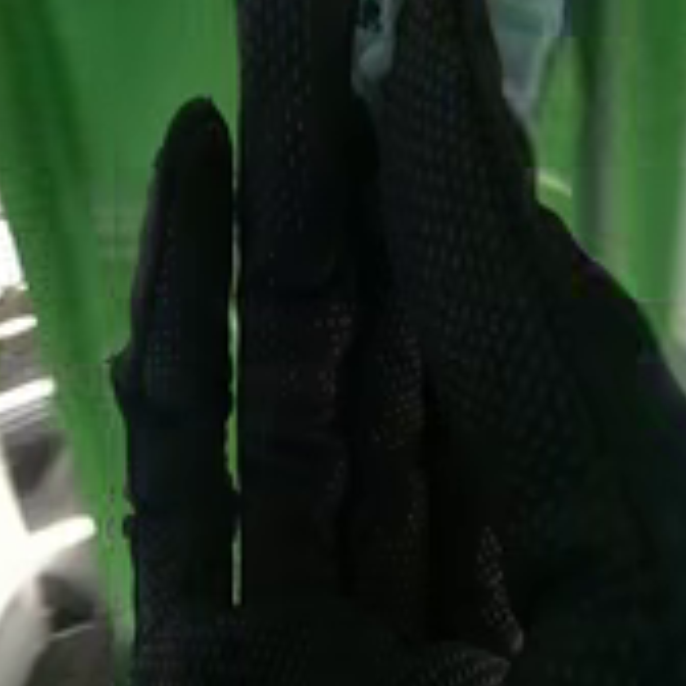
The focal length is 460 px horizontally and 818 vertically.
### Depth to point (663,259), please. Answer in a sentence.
The camera is separated from point (663,259) by 127.9 cm.

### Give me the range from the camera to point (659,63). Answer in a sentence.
From where the picture was taken, point (659,63) is about 114.9 cm away.

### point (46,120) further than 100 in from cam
No.

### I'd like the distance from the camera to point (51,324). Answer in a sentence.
The range from the camera to point (51,324) is 115.0 cm.

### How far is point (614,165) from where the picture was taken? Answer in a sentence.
The distance from the camera to point (614,165) is 118.6 cm.

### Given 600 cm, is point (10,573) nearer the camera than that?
Yes.

